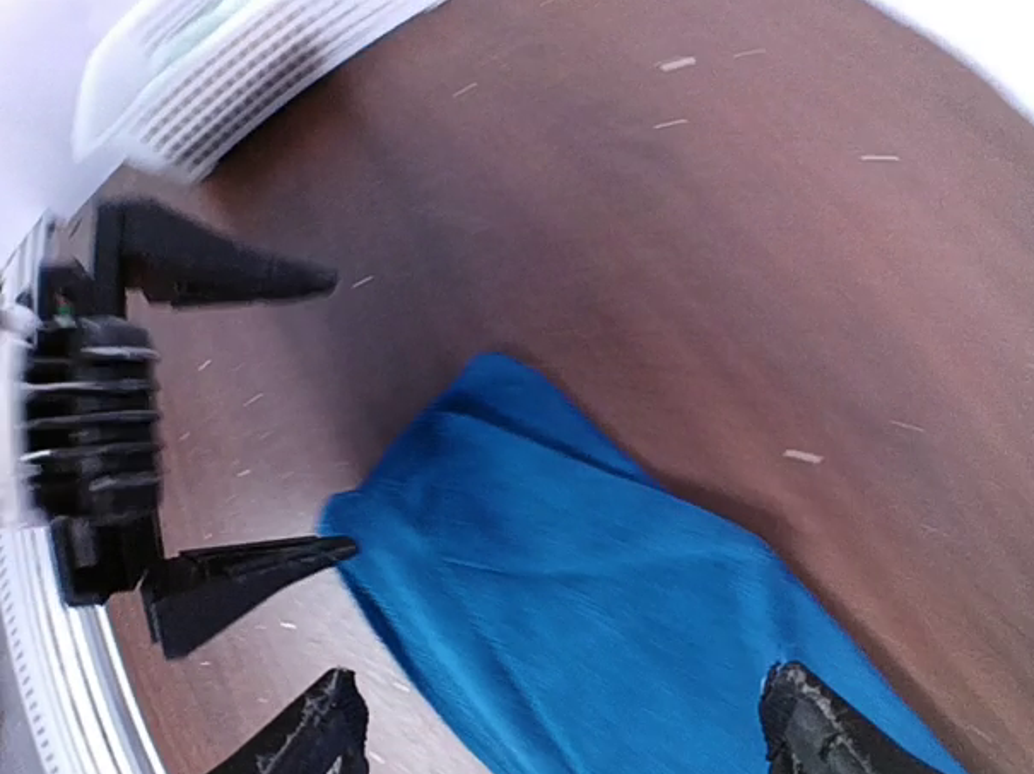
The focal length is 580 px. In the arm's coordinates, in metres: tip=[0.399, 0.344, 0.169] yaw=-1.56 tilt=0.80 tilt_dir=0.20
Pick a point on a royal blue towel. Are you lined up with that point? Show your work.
Royal blue towel: at (590, 626)
Going straight down, the gripper lands at: (629, 647)
Error right in the image ≈ -0.016 m
Error up in the image ≈ 0.009 m
Image right, in the arm's axes = (cos(yaw), sin(yaw)) = (cos(-1.56), sin(-1.56)) = (0.011, -1.000)
Image up, in the arm's axes = (-sin(yaw), cos(yaw)) = (1.000, 0.011)
Move = error right × image right + error up × image up = -0.016 × (0.011, -1.000) + 0.009 × (1.000, 0.011) = (0.009, 0.016) m
Target = tip + move = (0.399, 0.344) + (0.009, 0.016) = (0.408, 0.360) m
Length of the move = √(0.009² + 0.016²) = 0.018 m
Lined up (within 0.02 m)? 0.018 < 0.02, so yes
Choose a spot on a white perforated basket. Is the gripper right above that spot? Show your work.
White perforated basket: at (202, 62)
Going straight down, the gripper lands at: (629, 647)
Error right in the image ≈ -0.248 m
Error up in the image ≈ 0.335 m
Image right, in the arm's axes = (cos(yaw), sin(yaw)) = (cos(-1.56), sin(-1.56)) = (0.011, -1.000)
Image up, in the arm's axes = (-sin(yaw), cos(yaw)) = (1.000, 0.011)
Move = error right × image right + error up × image up = -0.248 × (0.011, -1.000) + 0.335 × (1.000, 0.011) = (0.332, 0.252) m
Target = tip + move = (0.399, 0.344) + (0.332, 0.252) = (0.731, 0.596) m
Length of the move = √(0.332² + 0.252²) = 0.417 m
Lined up (within 0.02 m)? 0.417 ≥ 0.02, so no
